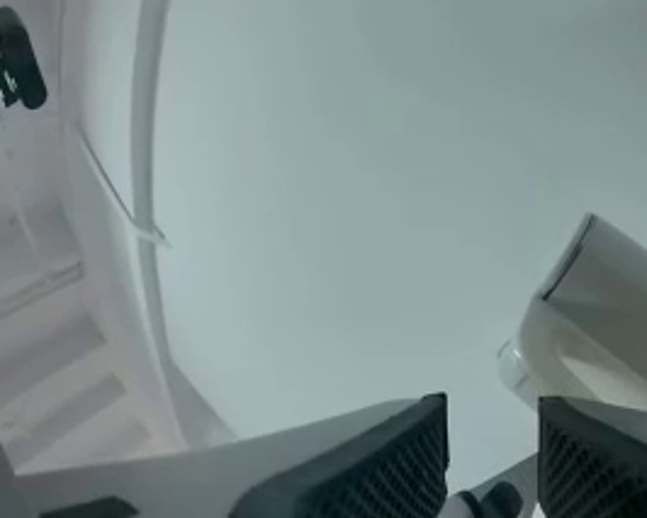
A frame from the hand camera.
Query: Checking: how far is point (314, 173) from point (332, 470)? Answer in millimeters. No need to be exact. Number only.
Result: 605
Query: Are the camera and point (227, 35) separated by more than 360mm?
Result: yes
Query: please estimate depth for point (314, 173)
Answer in millimeters. No need to be exact. Number only.
Result: 649
Query: How far back from the lens is point (643, 181)? Answer in millimeters. No need to be exact. Number only.
Result: 279
Query: What is the distance between the camera and point (636, 509)? Answer in millimeters. No need to be exact. Number only.
Result: 49
Query: How far away from the viewer does point (548, 419) sit? Answer in millimeters. No need to be exact. Number only.
Result: 86
Query: Which of point (332, 470) and point (494, 69) is the camera farther from?
Result: point (494, 69)
